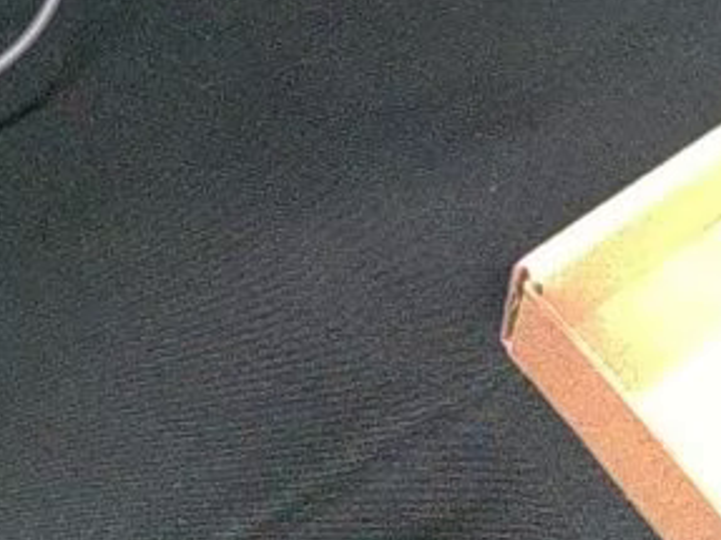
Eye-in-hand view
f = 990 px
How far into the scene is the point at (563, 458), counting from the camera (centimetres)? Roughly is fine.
Roughly 22 centimetres from the viewpoint.
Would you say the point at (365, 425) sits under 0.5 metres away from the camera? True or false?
True.
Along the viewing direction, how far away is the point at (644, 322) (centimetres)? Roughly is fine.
Roughly 23 centimetres from the viewpoint.
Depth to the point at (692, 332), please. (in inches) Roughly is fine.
Close to 9 inches.
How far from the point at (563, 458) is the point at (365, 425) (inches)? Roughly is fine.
2 inches
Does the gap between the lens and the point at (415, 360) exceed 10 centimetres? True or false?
True.
